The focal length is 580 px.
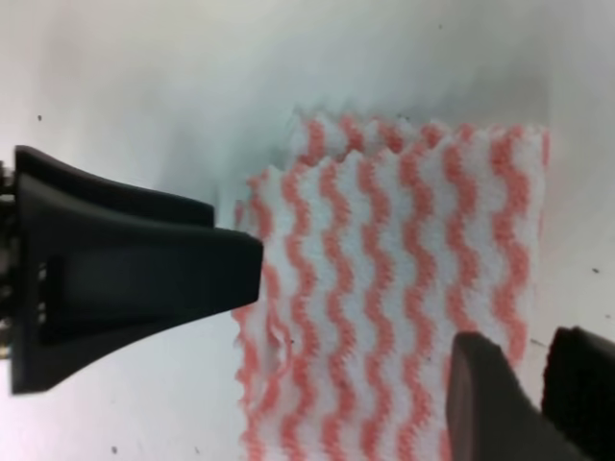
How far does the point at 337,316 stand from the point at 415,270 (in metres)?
0.03

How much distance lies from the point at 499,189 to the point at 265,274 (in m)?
0.08

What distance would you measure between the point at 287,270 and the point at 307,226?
0.68 inches

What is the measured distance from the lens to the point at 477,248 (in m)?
0.18

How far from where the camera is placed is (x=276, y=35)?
0.741 ft

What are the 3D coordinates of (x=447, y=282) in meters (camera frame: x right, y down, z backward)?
(0.046, 0.011, -0.181)

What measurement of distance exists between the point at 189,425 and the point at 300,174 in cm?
11.9

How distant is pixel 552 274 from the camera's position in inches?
7.13

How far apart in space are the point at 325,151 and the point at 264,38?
0.183ft

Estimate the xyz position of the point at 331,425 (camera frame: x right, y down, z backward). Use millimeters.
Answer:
(11, 60, -195)

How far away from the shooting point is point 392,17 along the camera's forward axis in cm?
20.4

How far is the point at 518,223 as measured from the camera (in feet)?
0.56

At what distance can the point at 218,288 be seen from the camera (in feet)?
0.61

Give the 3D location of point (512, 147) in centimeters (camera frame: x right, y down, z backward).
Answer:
(6.3, -2.9, -17.3)

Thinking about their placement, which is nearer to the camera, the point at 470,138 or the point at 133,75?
the point at 470,138

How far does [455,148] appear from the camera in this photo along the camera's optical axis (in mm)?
181

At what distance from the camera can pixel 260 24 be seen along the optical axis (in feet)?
0.75

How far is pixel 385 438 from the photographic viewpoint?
18.7 cm

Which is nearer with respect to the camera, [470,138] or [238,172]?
[470,138]

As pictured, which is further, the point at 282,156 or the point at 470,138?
the point at 282,156
